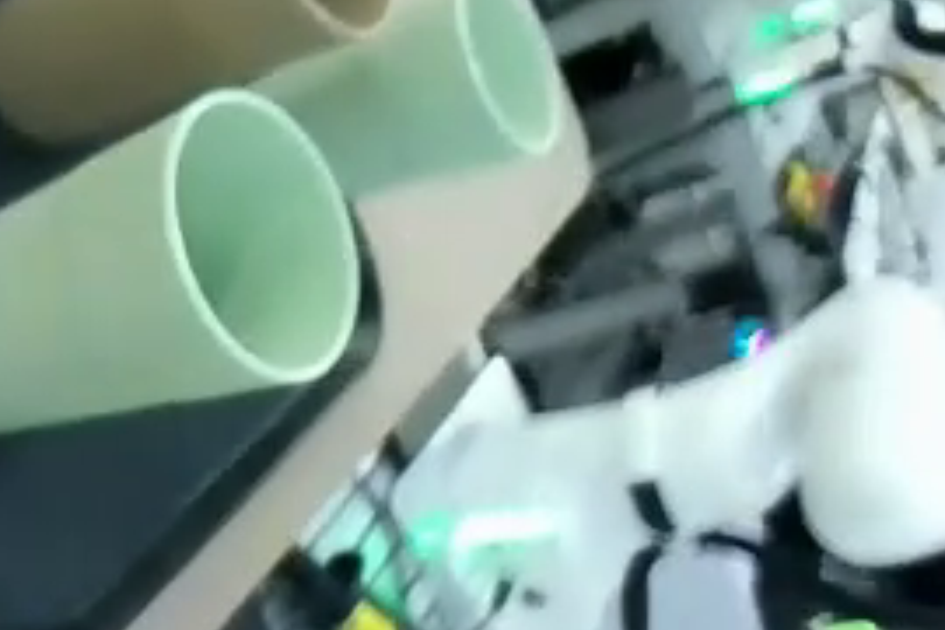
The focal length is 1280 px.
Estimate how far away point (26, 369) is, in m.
0.372
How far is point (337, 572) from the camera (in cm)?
79.6
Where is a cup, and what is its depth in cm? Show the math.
Pixel: (106, 320)
Opposite edges: (50, 183), (166, 399)
Size in pixels = sqrt((166 - 50)^2 + (399 - 183)^2) = 245 px
Actual size: about 7.1 cm
Distance = focal length * actual size / size in pixels = 1280 * 7.1 / 245 = 37.1 cm
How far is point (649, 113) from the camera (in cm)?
246.4
